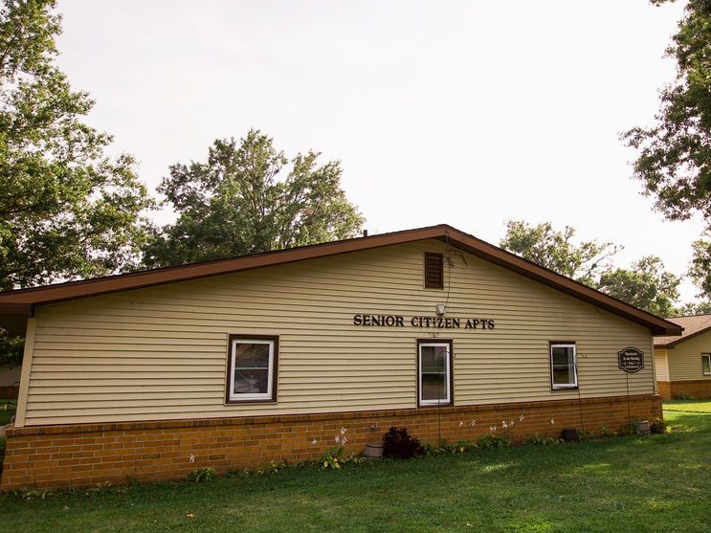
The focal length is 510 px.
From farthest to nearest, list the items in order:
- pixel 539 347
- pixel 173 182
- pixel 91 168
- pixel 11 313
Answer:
pixel 173 182, pixel 91 168, pixel 539 347, pixel 11 313

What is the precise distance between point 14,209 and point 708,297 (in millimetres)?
28919

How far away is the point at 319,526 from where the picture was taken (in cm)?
600

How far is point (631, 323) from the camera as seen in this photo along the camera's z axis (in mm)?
14018

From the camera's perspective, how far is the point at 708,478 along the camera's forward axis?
316 inches

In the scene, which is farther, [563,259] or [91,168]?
[563,259]

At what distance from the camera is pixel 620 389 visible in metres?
13.5

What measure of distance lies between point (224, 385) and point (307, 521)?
348cm

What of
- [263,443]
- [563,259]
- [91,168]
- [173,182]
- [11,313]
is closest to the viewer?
[11,313]

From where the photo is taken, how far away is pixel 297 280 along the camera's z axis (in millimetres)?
10018

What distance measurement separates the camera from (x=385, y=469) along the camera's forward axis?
30.0ft

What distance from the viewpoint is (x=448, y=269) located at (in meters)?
11.8

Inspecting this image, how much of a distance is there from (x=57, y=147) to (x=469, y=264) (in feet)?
73.3

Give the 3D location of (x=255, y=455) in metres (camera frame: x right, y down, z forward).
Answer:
(-1.79, 3.39, 9.04)

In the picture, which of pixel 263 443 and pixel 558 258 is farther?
pixel 558 258

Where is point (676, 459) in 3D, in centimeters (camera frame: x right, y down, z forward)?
(618, 373, 971)

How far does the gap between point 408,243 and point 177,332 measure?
17.3 ft

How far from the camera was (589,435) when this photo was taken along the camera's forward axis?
1265 cm

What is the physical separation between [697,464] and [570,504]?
417 cm

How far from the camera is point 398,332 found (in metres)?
10.9

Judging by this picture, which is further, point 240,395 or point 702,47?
point 702,47

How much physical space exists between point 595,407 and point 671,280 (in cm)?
5331

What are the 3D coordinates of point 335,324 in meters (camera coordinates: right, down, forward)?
(-0.40, 1.18, 10.25)
